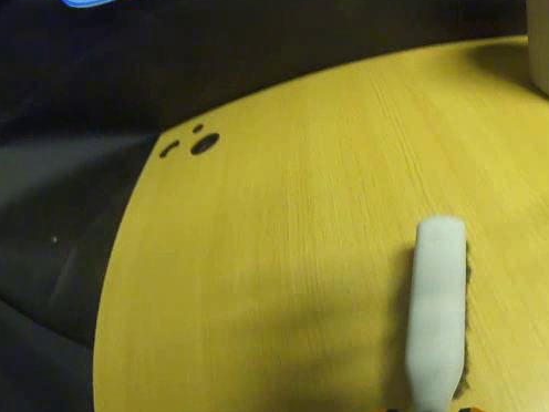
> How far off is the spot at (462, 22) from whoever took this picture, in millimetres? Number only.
446
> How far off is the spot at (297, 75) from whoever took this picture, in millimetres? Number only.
563
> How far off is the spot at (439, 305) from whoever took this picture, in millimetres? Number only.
162
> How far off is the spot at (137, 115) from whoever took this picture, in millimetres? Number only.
587
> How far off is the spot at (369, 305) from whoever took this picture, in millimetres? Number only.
256
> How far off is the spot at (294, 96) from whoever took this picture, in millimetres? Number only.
527
